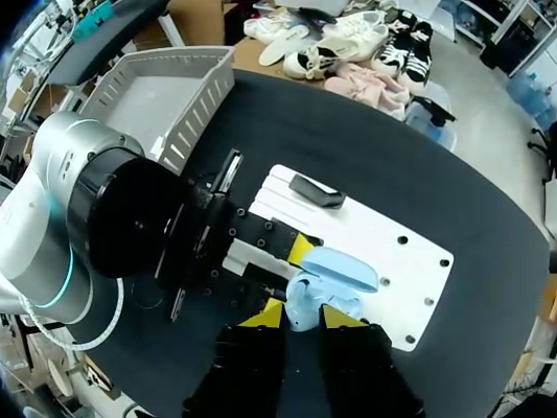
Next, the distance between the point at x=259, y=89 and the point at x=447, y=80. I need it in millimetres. about 1822 mm
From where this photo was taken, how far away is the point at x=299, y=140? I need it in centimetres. about 31.2 cm
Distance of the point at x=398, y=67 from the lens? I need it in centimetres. about 55.8 cm
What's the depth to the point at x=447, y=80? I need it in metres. about 1.171 m
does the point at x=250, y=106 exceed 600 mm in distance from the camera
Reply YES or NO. NO
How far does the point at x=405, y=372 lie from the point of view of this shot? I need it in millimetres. about 222 mm
